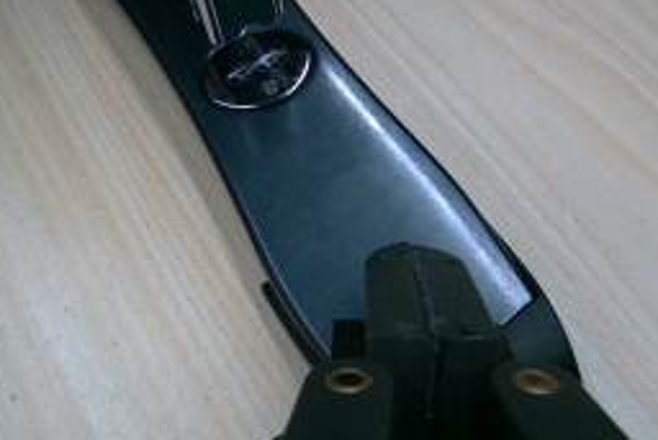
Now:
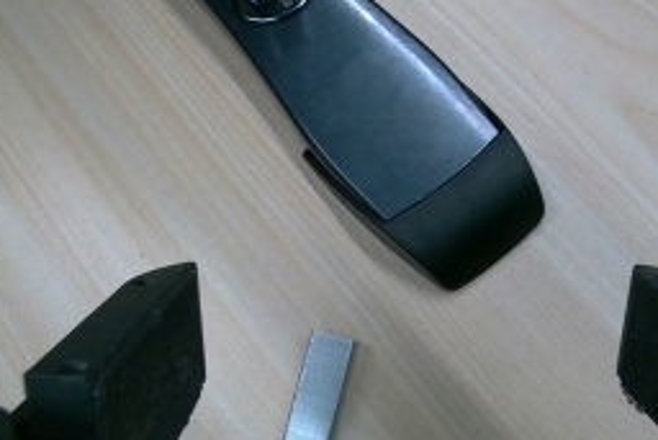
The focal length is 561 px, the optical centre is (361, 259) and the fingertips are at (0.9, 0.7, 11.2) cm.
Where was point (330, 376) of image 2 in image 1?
out of view
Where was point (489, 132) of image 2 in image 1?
[520, 297]
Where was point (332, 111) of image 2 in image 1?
[309, 240]
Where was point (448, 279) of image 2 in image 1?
out of view
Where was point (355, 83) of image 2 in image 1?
[346, 205]
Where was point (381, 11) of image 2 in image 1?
[391, 118]
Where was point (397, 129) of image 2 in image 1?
[393, 275]
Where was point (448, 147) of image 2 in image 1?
[462, 309]
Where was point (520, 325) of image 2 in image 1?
out of view
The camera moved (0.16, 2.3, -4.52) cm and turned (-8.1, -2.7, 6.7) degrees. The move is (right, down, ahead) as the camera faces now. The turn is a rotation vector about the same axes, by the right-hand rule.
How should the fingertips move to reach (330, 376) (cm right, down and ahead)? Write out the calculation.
In image 1: out of view, so can't triangulate
Depth by eye ≈ 15.2 cm
Right of the camera = (x - centre x) · depth / focal length = (330 - 361) · 15.2 / 561 = -0.8 cm
Down from the camera = (y - centre y) · depth / focal length = (376 - 259) · 15.2 / 561 = 3.2 cm
From the fingertips = (right, down, depth) - fingertips = (-0.8, 3.2, 15.2) - (0.9, 0.7, 11.2) = (-1.7, 2.5, 4.0) cm
Is that point where the fingertips would close? no
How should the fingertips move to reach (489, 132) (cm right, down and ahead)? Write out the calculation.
In image 1: (520, 297)
Lens distortion: small
Without the rotation = (520, 297) rotated by (8.1, 2.7, -6.7) degrees = (548, 197)
Disparity in y = 197 - 132 = 65 px
Pixels from centre = 197 - 259 = -62 px
Depth = (focal length · move down - pixels from centre · move ahead) / disparity = (561 · 2.3 - (-62) · (-4.52)) / 65 = (1290.3 - 280.24) / 65 = 1010.06 / 65 = 15.5 cm
Right of the camera = (x - centre x) · depth / focal length = (489 - 361) · 15.5 / 561 = 3.5 cm
Down from the camera = (y - centre y) · depth / focal length = (132 - 259) · 15.5 / 561 = -3.5 cm
From the fingertips = (right, down, depth) - fingertips = (3.5, -3.5, 15.5) - (0.9, 0.7, 11.2) = (2.6, -4.2, 4.3) cm
Is that point where the fingertips would close? no
